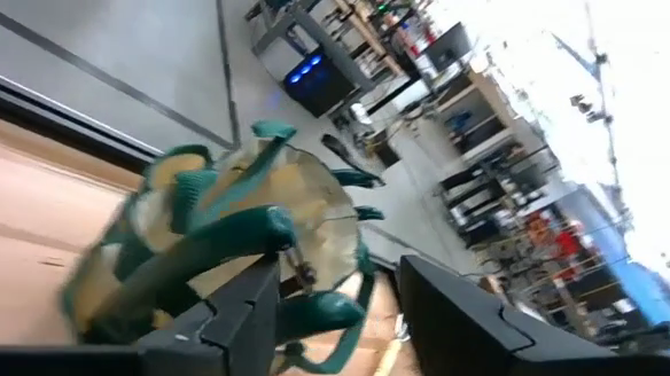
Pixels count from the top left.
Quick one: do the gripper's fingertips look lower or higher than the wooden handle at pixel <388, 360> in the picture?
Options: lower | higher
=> higher
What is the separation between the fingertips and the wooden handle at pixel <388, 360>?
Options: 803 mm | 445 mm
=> 445 mm
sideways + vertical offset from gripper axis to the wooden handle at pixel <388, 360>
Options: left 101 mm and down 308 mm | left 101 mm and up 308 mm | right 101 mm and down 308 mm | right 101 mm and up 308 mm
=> right 101 mm and down 308 mm
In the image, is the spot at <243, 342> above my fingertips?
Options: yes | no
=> no
